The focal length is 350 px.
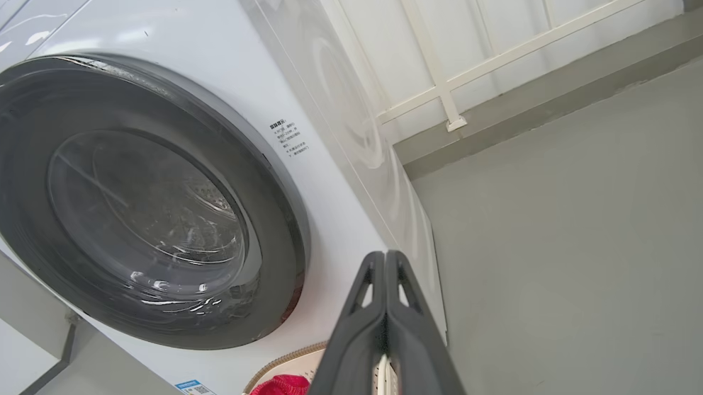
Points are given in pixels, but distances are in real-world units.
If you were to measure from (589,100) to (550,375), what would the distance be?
3.343 feet

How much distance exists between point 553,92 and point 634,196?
609 millimetres

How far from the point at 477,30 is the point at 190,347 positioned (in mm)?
1381

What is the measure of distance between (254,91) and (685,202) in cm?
82.7

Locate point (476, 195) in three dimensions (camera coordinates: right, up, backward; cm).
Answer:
(38.4, 0.5, -105.9)

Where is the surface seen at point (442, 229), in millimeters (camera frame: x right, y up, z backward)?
(265, -93, -1001)

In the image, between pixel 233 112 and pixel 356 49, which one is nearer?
pixel 233 112

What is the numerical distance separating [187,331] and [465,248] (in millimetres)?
652

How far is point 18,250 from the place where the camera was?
56.4 cm

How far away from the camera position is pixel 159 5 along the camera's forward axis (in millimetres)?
405

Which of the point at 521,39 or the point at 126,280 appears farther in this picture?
the point at 521,39

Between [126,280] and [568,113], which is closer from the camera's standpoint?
[126,280]

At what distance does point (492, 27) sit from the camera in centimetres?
130.9

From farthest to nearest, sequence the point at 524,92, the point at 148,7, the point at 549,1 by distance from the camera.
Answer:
the point at 524,92
the point at 549,1
the point at 148,7

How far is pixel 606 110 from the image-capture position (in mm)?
1088

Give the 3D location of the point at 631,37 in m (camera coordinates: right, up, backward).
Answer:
(1.046, 0.606, -1.273)

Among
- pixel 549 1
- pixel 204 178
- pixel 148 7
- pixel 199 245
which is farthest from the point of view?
pixel 549 1

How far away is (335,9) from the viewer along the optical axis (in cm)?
134.1

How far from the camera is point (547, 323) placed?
0.588m

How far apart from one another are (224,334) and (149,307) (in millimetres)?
141

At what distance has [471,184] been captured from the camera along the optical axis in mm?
1135

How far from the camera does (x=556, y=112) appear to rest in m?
1.191

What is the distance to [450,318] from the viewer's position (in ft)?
2.316
